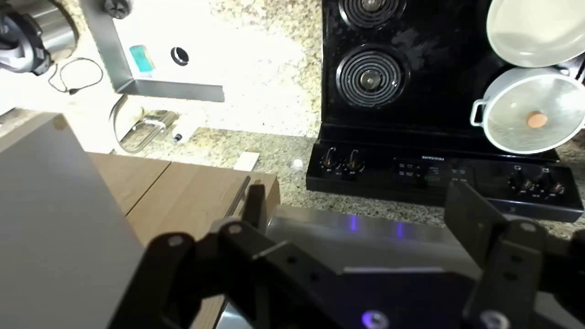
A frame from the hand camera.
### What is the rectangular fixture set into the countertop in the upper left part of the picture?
A kitchen sink

### Can you tell me which is farther away, the black stove at (425, 92) or the white pan at (544, 28)?
the black stove

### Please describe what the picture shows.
The picture shows a kitchen viewed from above a black robotic gripper, with a speckled countertop, a sink, and a black coil-burner stove holding white cookware.

